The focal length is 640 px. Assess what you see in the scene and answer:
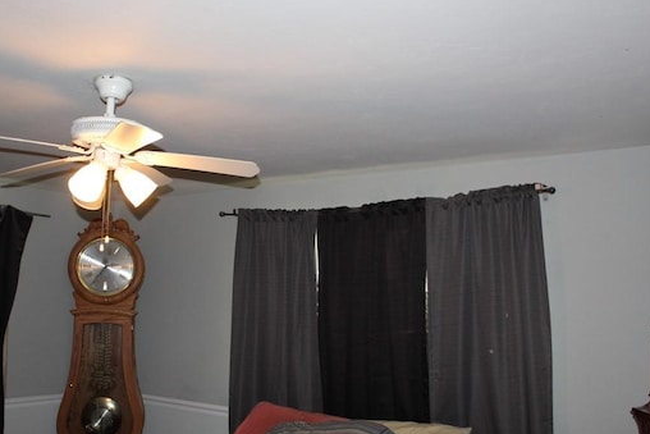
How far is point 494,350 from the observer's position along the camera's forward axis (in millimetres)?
3632

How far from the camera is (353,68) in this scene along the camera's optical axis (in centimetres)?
242

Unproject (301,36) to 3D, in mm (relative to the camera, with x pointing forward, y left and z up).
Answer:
(2127, 79, 598)

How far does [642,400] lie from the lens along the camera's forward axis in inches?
134

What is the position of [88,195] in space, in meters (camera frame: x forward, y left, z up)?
(2.49, 0.93, 0.09)

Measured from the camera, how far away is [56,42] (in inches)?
85.2

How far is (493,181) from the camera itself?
3908mm

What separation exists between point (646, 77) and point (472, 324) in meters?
1.72

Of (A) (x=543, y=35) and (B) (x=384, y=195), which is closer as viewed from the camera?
(A) (x=543, y=35)

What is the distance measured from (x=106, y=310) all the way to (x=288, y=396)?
1429mm

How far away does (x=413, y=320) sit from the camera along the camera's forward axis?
3.93m

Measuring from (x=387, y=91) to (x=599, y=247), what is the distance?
1678mm

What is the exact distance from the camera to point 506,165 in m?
3.88

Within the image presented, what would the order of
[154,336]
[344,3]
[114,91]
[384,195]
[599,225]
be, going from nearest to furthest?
[344,3], [114,91], [599,225], [384,195], [154,336]

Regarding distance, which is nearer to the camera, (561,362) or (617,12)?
(617,12)

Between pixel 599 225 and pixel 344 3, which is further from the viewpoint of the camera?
pixel 599 225

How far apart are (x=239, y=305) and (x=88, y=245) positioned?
118 cm

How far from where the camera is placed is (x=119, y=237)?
456cm

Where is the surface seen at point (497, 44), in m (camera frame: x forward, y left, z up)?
(2.21, -0.59, 0.59)

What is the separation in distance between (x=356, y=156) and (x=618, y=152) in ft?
4.76

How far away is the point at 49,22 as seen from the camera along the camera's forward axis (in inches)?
79.3

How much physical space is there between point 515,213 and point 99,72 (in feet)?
7.87

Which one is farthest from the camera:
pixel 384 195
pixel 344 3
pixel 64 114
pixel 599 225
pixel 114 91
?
pixel 384 195
